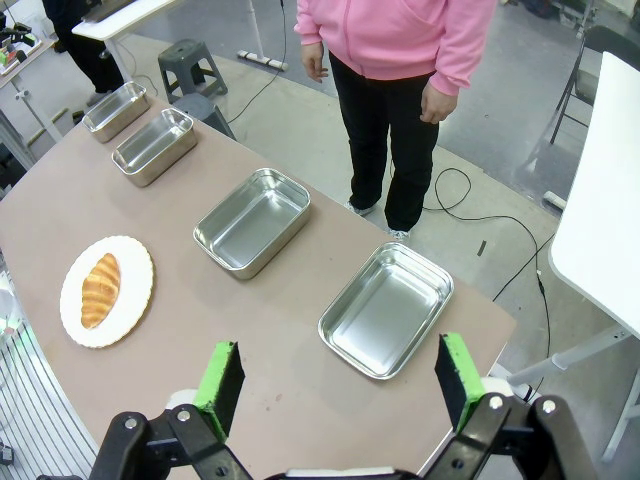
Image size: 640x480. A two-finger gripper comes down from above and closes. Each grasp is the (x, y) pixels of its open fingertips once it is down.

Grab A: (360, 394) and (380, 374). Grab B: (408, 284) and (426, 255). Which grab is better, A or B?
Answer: B

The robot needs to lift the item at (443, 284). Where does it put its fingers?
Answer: [[342, 277], [371, 293]]

